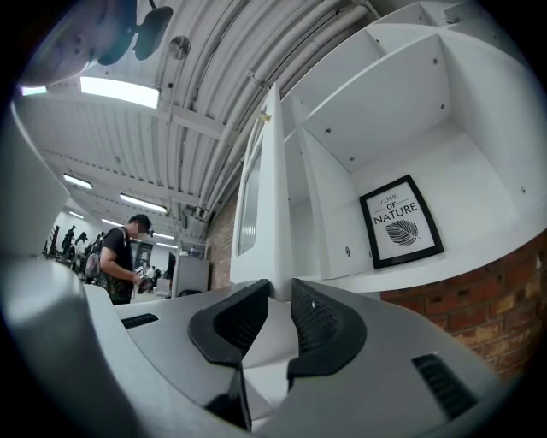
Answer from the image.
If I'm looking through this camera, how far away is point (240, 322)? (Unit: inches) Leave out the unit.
2.7
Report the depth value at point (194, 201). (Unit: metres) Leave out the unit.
2.620
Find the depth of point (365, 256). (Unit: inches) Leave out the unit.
8.6
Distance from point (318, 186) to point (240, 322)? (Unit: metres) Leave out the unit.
0.183
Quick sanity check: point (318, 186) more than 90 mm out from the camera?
Yes
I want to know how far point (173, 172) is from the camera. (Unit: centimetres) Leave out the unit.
192.2
